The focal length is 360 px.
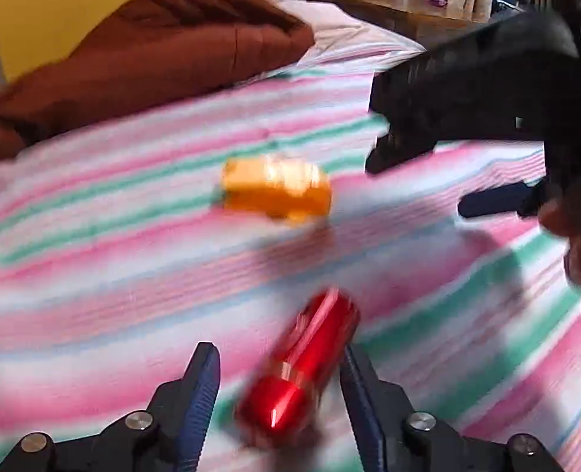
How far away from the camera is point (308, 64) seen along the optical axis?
435 millimetres

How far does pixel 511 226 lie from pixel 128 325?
0.827ft

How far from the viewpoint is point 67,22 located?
60.2 centimetres

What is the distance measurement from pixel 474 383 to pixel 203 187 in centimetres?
20.4

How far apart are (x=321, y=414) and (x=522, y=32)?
154 millimetres

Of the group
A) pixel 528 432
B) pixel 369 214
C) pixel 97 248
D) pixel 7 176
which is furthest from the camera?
pixel 7 176

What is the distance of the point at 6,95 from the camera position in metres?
0.303

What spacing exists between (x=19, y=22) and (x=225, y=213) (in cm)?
79.9

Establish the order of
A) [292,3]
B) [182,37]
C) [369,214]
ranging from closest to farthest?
1. [369,214]
2. [182,37]
3. [292,3]

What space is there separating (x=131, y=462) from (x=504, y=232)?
9.76 inches

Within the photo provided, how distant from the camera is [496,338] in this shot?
0.161 metres

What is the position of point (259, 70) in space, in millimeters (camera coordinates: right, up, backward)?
(-32, 179, -363)

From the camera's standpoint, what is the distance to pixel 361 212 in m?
0.231

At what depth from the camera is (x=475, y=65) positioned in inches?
3.66

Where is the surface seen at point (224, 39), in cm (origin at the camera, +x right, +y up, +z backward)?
(-6.6, 20.4, -33.1)

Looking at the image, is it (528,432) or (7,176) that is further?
(7,176)

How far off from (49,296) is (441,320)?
213 millimetres

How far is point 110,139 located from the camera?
0.294 m

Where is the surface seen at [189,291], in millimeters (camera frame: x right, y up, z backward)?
(-51, -28, -180)

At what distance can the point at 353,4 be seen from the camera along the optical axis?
2.999 feet

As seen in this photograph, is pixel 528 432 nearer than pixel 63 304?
Yes

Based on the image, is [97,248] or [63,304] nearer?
[63,304]

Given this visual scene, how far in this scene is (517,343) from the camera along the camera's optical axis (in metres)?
0.158
